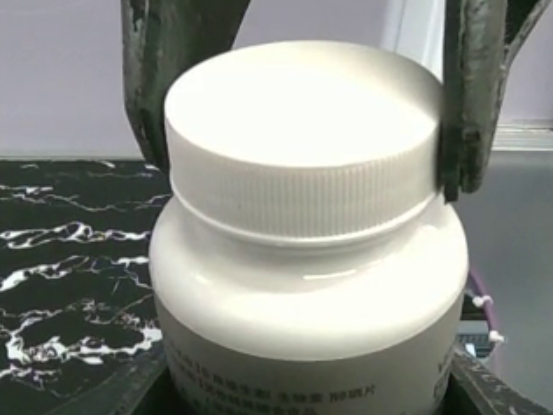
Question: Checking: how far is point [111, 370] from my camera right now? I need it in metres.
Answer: 0.548 m

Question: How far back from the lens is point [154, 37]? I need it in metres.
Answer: 0.104 m

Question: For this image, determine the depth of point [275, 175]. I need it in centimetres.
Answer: 8.3 cm

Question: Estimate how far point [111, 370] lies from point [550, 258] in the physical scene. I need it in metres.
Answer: 0.408 m

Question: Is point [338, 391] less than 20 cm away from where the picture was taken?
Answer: yes

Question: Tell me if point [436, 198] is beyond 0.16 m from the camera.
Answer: no

